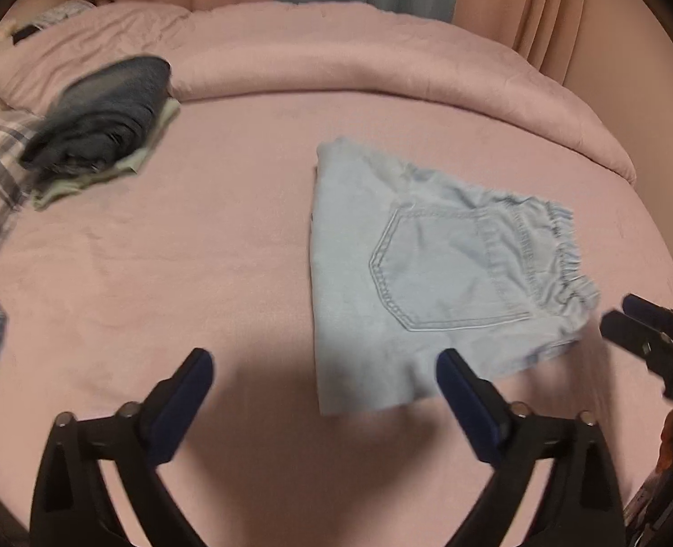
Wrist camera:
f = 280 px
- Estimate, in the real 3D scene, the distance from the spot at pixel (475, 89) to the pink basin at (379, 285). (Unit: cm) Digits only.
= no pink basin visible
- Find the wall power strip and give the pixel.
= wall power strip not found
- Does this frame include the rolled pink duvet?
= yep
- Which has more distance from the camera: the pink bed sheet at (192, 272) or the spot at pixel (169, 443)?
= pink bed sheet at (192, 272)
